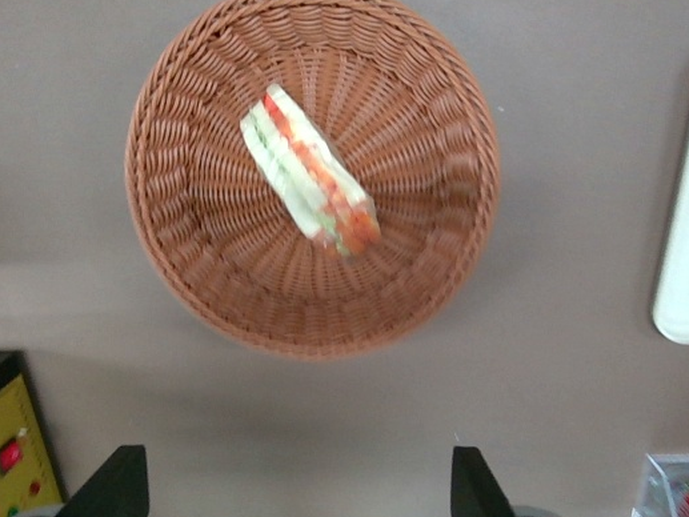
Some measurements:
Prompt: Can you measure the spot at pixel (33, 7) to the sandwich at (307, 188)? In mm, please. Return JSON.
Response: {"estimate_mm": 287}

Prompt: The sandwich at (307, 188) nearer to the lens than the spot at pixel (23, 400)? Return JSON.
Response: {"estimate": true}

Prompt: Does the spot at pixel (33, 7) lie farther from the camera than the spot at pixel (176, 412)? Return JSON.
Response: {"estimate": false}

Prompt: Depth to the spot at pixel (292, 248), please. In mm, please. Return JSON.
Response: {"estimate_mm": 464}

Prompt: What's the depth to the spot at pixel (200, 389)? In mm, please. Return JSON.
Response: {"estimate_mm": 527}

Prompt: Say how far the spot at pixel (577, 405) is from the spot at pixel (200, 389). In mm, please. Return JSON.
Response: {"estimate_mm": 388}

Prompt: Distance between the spot at pixel (335, 420) and the spot at pixel (292, 248) please
In mm, please. Return JSON.
Response: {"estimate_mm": 195}

